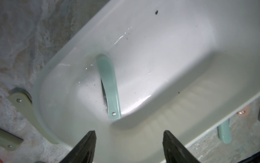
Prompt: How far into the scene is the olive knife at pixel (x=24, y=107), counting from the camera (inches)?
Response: 5.6 in.

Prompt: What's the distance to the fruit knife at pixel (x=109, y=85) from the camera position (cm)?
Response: 12.9 cm.

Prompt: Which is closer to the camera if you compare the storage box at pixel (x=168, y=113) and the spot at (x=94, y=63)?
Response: The spot at (x=94, y=63).

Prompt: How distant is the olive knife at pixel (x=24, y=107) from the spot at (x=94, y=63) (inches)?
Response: 5.1 in.

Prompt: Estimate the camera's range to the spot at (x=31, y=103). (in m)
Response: 0.139 m.

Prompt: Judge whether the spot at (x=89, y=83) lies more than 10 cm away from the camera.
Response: Yep.

